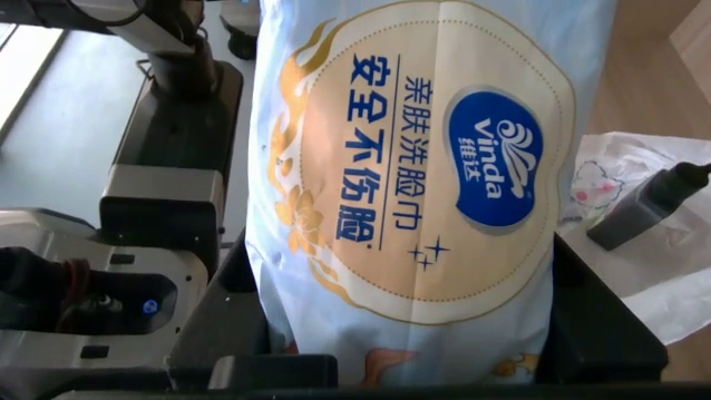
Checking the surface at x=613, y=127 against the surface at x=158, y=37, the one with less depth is the surface at x=158, y=37.
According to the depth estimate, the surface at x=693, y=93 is 56 cm from the camera.
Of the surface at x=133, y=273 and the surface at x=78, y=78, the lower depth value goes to the surface at x=133, y=273.
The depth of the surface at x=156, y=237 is 48 cm.
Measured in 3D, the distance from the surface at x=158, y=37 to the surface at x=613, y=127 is 66 cm.
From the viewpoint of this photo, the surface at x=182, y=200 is 49 cm away.
